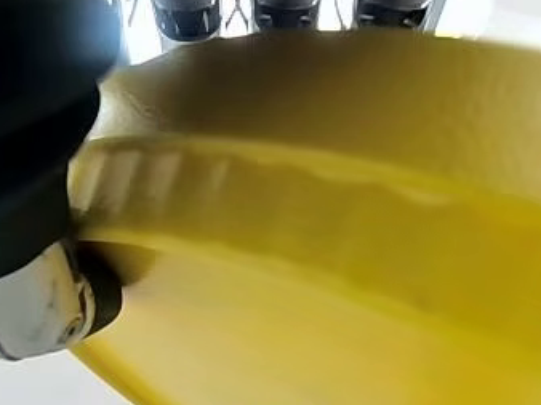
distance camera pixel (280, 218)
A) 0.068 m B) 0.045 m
A
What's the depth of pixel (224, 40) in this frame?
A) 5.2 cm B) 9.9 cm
B
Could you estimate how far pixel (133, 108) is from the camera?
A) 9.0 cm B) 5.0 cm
A
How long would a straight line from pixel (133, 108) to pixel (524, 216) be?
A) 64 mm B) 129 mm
A
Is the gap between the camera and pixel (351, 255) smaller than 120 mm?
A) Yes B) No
A
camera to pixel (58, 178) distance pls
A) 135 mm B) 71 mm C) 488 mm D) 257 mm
B
